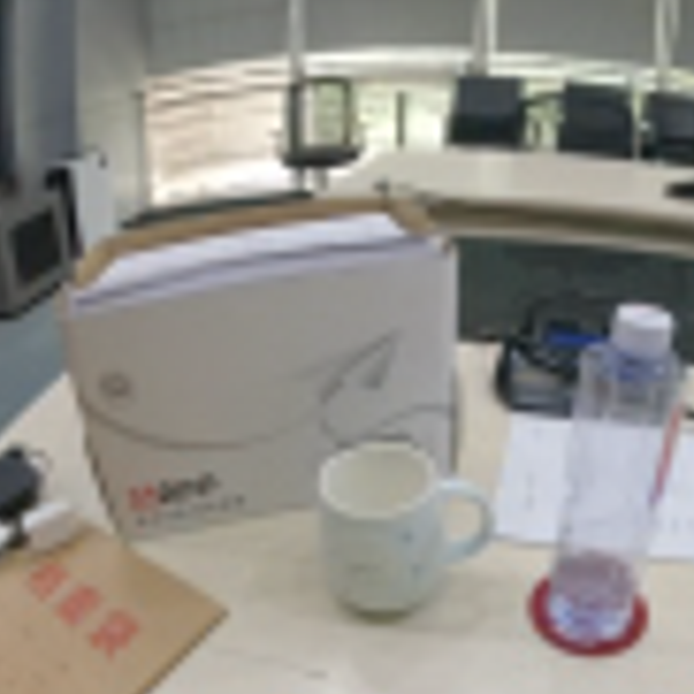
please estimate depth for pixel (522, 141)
4.35 m.
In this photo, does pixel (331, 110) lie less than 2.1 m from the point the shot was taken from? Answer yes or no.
No.
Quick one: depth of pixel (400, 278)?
0.50 m.
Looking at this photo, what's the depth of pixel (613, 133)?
4.30 m.
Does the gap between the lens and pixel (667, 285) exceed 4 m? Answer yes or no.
No.
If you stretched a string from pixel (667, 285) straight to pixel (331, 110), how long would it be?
3.40 m.
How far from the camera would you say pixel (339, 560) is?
0.44 m.
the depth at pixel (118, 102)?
4.48 m.
